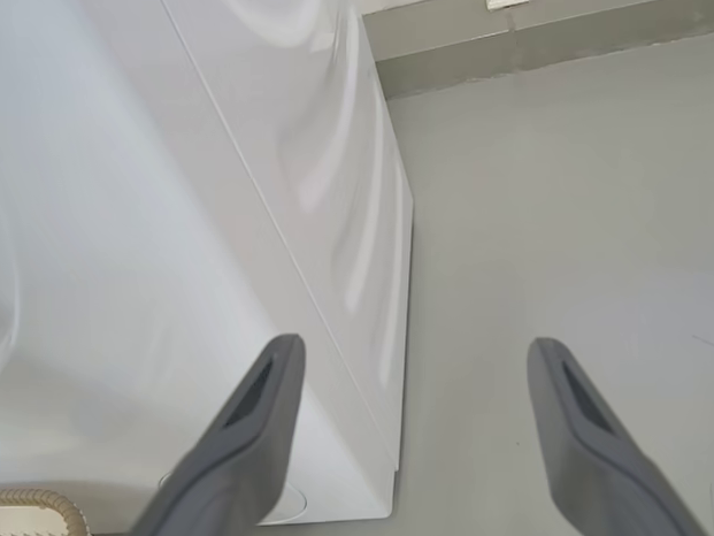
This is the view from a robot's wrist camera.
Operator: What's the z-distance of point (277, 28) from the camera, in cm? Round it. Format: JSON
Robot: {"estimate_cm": 33}
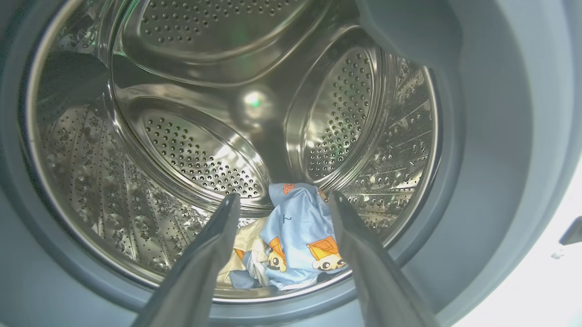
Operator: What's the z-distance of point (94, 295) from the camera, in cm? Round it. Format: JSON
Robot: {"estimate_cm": 19}
